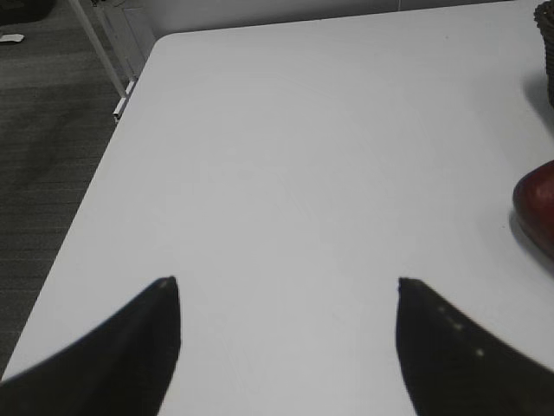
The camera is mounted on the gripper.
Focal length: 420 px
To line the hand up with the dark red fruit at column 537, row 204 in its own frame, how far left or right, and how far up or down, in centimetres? right: 19.1 centimetres / down: 4.7 centimetres
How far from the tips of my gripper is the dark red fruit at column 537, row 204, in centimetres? 28.1 centimetres
